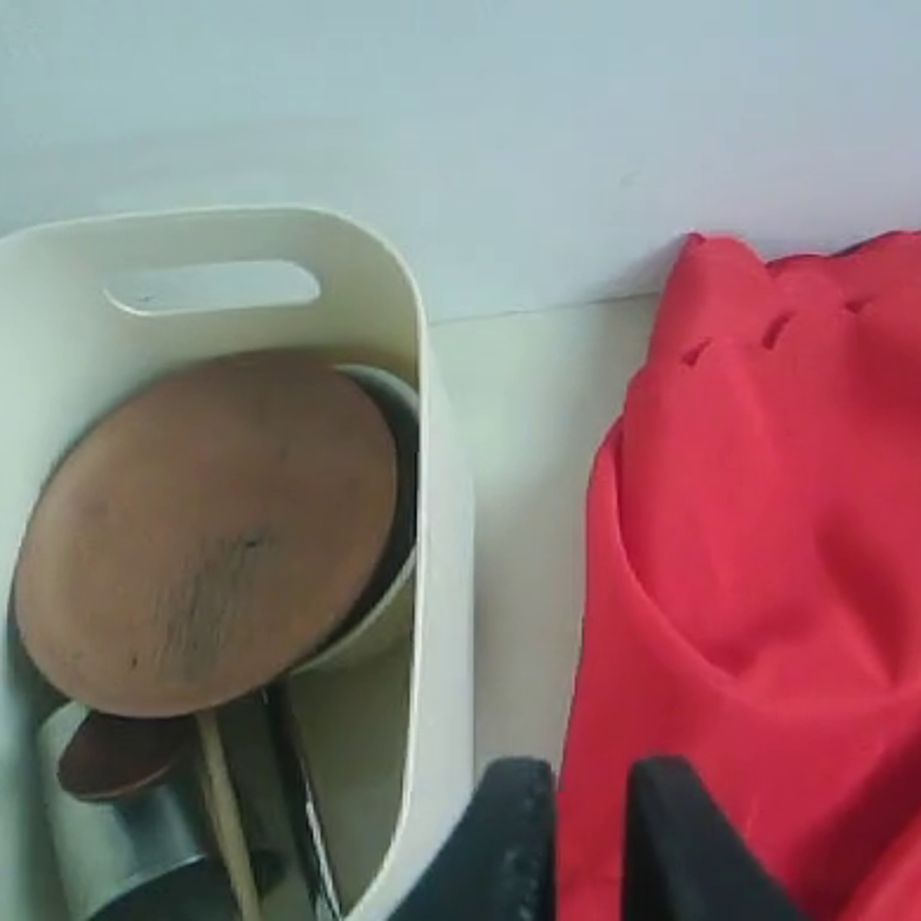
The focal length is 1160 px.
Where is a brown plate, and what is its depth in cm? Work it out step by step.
Position in the image: (208, 531)
Edge pixels: (28, 654), (383, 418)
Size in pixels = √((383 − 28)² + (654 − 418)²) = 426 px
Actual size ≈ 14.9 cm
Depth = focal length × actual size ÷ size in pixels = 1160 × 14.9 ÷ 426 = 40.6 cm
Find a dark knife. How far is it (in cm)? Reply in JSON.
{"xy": [302, 813], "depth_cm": 42.2}
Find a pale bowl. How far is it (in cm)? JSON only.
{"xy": [396, 472], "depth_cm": 42.6}
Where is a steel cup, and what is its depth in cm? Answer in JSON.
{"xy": [130, 875], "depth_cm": 37.4}
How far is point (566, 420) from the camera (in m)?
0.514
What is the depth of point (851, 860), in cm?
39.2
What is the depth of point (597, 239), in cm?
48.5
